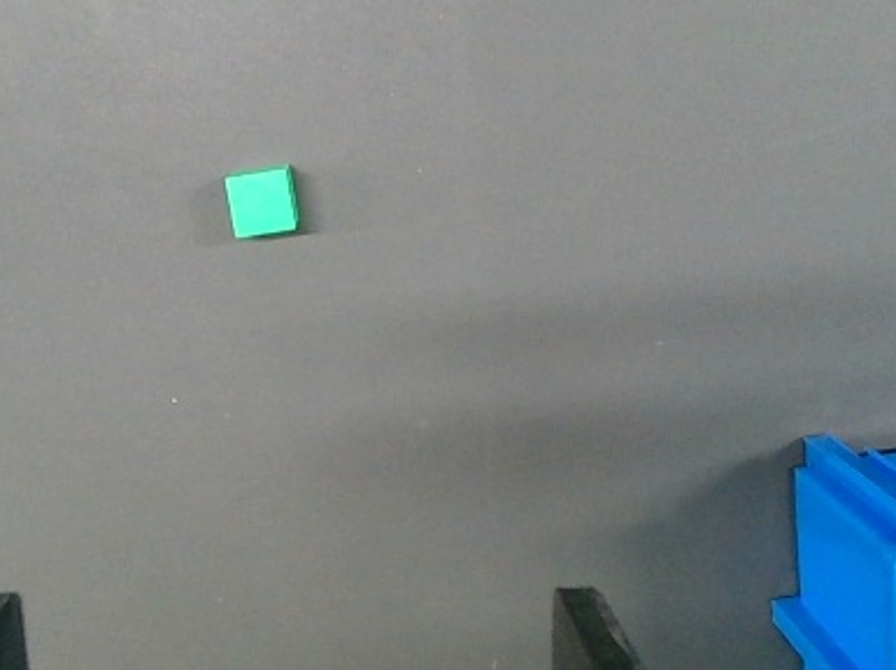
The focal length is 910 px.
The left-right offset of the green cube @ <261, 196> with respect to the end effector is 4.0 cm to the left.
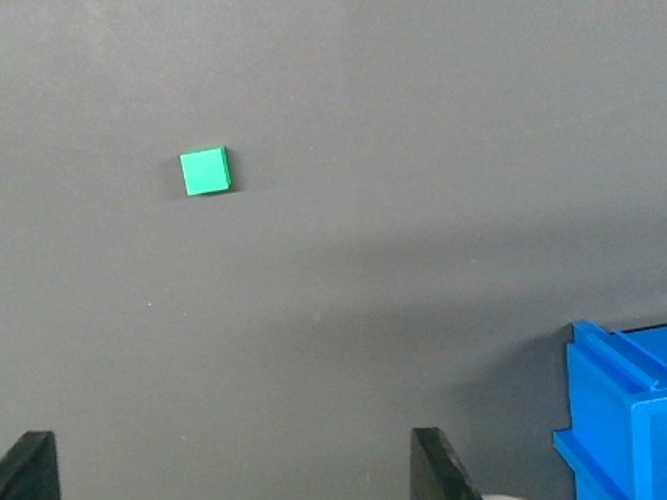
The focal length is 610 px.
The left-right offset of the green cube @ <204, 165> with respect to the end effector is 4.9 cm to the left.
